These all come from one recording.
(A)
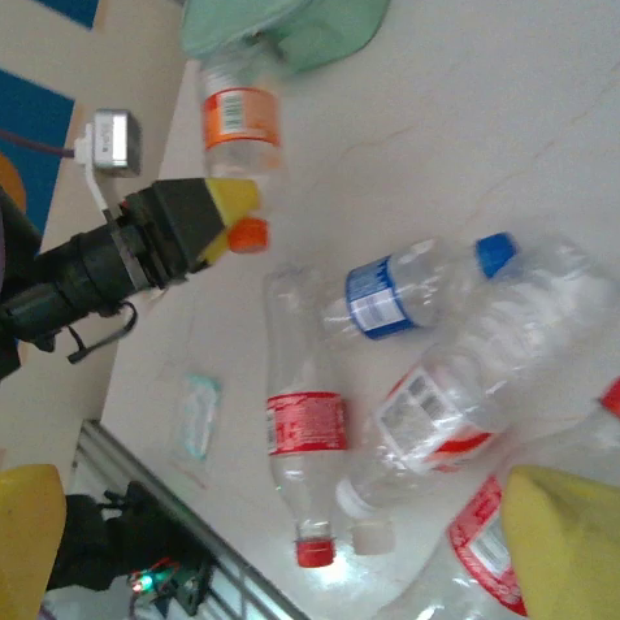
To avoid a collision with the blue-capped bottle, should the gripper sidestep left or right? left
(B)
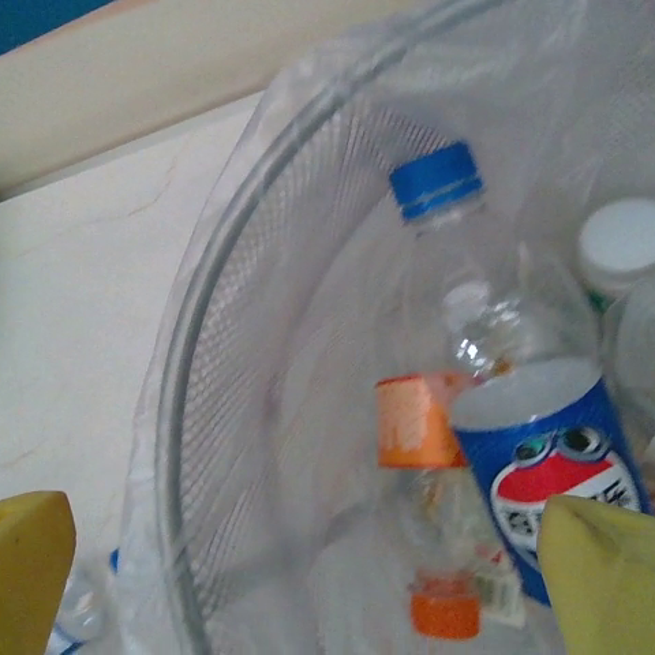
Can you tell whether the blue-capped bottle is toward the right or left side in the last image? right
